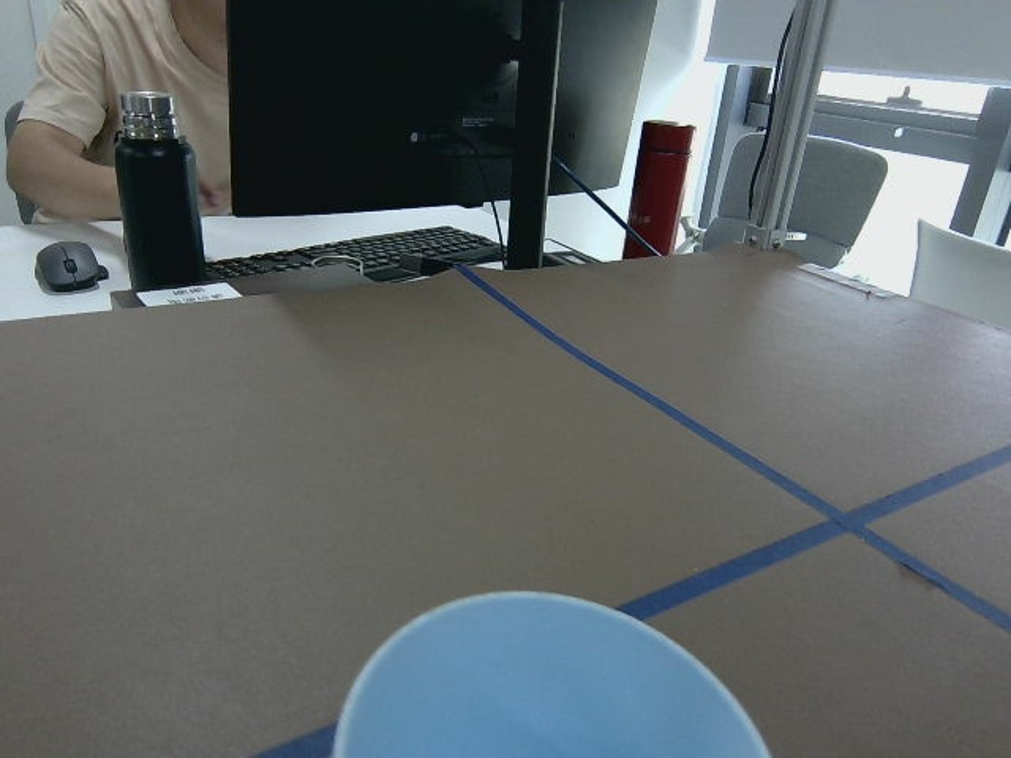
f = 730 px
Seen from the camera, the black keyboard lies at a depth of 33.3 inches.
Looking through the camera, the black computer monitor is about 25.7 inches away.
